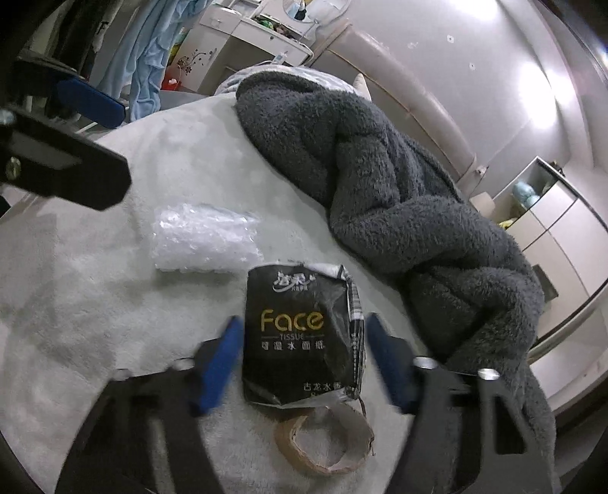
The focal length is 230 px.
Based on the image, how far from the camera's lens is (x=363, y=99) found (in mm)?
209

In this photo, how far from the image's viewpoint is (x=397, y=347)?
8.9cm

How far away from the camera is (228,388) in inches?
3.78

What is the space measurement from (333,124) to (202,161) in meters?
0.138

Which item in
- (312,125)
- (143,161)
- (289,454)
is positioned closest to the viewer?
(289,454)

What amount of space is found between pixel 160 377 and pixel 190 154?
0.190 m

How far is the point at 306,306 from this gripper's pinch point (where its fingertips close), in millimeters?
24

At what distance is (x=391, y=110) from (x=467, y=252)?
4.961 ft

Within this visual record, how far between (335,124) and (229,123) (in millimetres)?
155

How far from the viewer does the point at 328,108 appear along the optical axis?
0.677 ft

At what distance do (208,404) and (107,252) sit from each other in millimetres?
95

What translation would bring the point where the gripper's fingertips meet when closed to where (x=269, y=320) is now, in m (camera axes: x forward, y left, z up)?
(-0.021, 0.017, 0.006)

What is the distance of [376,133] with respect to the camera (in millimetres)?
211

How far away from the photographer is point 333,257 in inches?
8.85

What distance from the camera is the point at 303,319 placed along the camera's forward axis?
0.347ft

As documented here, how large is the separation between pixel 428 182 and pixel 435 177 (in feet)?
0.075

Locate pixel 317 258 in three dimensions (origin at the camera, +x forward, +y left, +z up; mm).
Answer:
(206, -12, -2)

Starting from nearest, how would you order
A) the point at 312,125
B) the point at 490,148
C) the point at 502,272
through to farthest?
1. the point at 502,272
2. the point at 312,125
3. the point at 490,148

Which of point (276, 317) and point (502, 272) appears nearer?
point (276, 317)

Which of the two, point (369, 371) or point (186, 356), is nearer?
point (186, 356)

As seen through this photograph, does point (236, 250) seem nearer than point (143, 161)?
Yes

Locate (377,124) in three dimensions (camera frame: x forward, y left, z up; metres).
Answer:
(0.208, -0.078, 0.139)

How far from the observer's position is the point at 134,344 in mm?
79

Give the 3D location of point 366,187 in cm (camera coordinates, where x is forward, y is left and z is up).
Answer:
(23.0, -6.6, 7.1)

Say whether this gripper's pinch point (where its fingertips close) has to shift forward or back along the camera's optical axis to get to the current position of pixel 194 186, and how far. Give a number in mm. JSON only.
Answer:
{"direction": "forward", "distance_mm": 33}

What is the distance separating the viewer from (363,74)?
1.119 metres

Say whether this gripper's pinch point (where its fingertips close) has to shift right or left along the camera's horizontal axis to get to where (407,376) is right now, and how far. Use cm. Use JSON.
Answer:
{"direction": "right", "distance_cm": 3.7}
